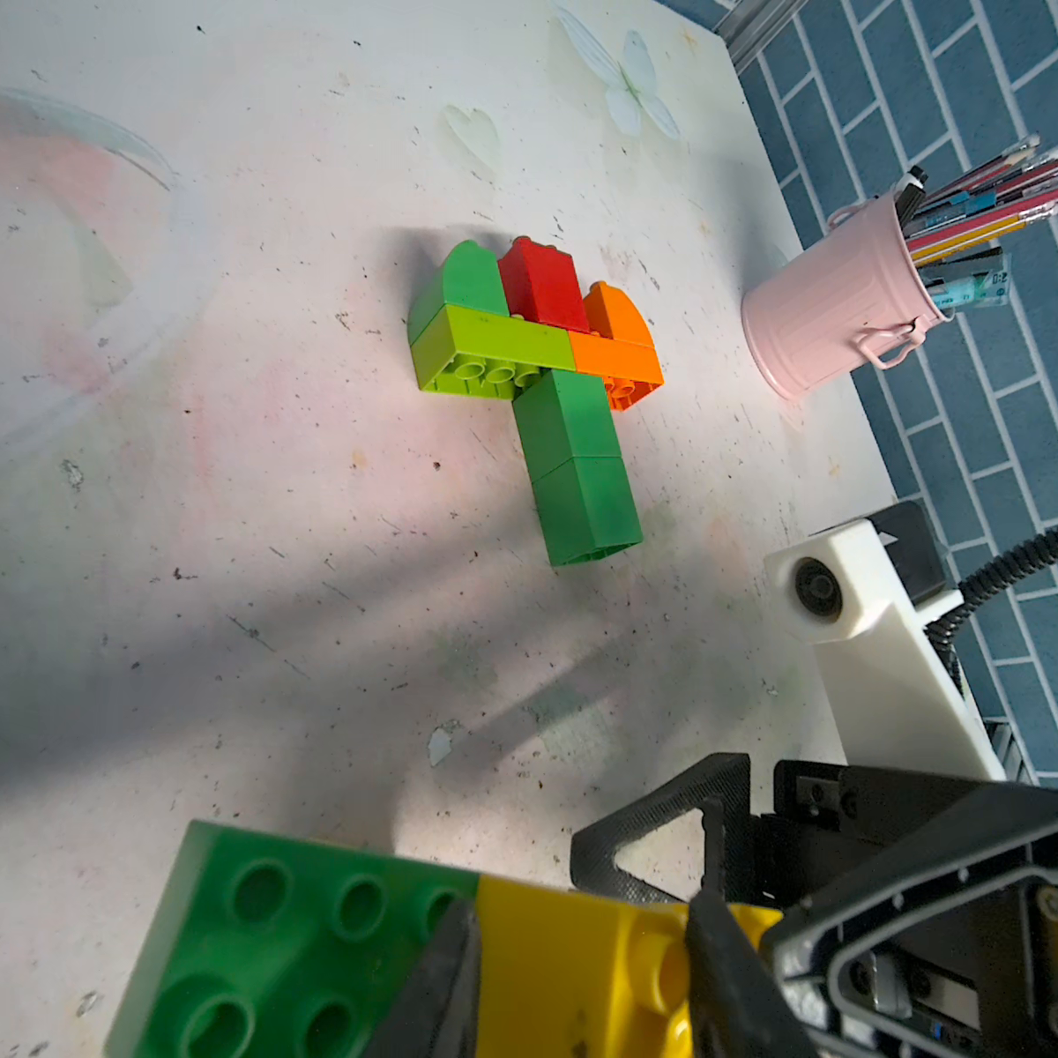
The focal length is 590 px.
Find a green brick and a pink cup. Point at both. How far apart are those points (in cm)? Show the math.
Green brick: pixel (470, 277), depth ≈ 24.4 cm
Pink cup: pixel (845, 306), depth ≈ 41.2 cm
Difference in the image plane ≈ 23.7 cm
Depth difference = 41.2 - 24.4 = 16.8 cm
Straight-line distance = sqrt(difference in the image plane^2 + depth difference^2) = sqrt(23.7^2 + 16.8^2) = 29.1 cm
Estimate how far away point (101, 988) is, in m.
0.150
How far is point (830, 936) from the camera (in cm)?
12.1
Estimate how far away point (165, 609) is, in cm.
17.7
